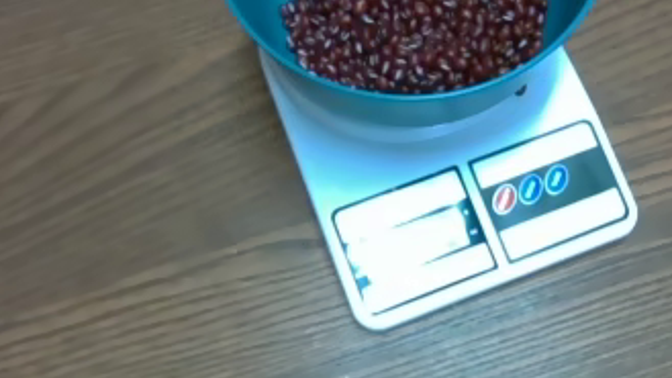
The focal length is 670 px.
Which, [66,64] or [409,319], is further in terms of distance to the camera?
[66,64]

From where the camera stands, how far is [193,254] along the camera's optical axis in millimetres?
354

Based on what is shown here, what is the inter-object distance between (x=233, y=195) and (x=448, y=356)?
0.141m

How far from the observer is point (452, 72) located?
310 mm

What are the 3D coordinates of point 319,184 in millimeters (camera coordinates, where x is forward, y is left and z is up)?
(336, 7, 1)

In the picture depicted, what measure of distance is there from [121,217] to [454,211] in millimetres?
174

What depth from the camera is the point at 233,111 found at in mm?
381

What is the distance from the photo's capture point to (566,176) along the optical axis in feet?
1.065

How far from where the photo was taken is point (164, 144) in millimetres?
379

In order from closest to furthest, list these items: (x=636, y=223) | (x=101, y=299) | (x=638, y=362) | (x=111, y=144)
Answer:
1. (x=638, y=362)
2. (x=636, y=223)
3. (x=101, y=299)
4. (x=111, y=144)

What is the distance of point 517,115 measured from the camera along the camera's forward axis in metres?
0.335

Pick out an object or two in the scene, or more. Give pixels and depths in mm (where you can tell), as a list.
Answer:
- white scale (391, 303): 317 mm
- pale display window (415, 238)
- dark label (589, 176): 324 mm

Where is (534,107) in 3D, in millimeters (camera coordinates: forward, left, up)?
(336, -102, 42)

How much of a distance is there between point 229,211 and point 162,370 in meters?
0.087

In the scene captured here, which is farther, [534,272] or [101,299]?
[101,299]

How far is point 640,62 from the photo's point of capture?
363mm

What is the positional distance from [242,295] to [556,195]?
167 millimetres

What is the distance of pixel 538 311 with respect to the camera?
321 millimetres
